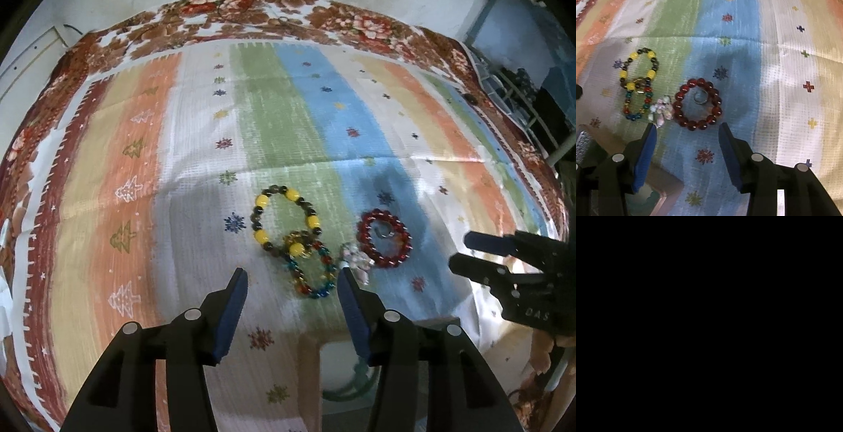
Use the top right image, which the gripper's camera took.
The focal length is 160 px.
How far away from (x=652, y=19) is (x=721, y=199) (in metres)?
0.343

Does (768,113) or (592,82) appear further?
(592,82)

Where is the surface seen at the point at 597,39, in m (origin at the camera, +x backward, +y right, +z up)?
(-0.285, -0.265, 0.159)

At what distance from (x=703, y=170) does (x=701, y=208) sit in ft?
0.174

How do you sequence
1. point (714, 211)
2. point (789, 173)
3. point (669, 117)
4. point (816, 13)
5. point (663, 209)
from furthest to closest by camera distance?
1. point (816, 13)
2. point (669, 117)
3. point (714, 211)
4. point (663, 209)
5. point (789, 173)

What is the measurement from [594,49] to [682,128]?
0.915 feet

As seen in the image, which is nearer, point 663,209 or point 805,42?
point 663,209

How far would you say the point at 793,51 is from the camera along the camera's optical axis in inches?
8.90

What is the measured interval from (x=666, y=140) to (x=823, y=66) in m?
0.276

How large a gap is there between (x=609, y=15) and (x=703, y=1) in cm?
25.9

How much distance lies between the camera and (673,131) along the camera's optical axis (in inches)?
8.40

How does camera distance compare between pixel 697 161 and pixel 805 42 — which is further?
pixel 805 42

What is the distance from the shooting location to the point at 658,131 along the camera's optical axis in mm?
216

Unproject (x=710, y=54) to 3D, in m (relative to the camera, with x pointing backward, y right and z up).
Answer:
(-0.239, 0.002, 0.083)

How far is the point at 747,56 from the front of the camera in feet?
0.756

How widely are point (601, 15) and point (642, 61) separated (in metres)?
0.262

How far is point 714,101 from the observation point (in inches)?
8.42

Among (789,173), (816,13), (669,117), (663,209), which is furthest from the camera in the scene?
(816,13)

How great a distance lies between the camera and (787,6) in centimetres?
25.5

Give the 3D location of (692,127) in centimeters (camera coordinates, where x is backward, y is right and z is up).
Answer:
(-20.8, -2.1, -2.6)

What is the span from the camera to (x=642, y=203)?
17.8 cm

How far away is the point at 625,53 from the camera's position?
260mm

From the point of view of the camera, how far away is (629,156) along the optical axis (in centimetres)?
7.9
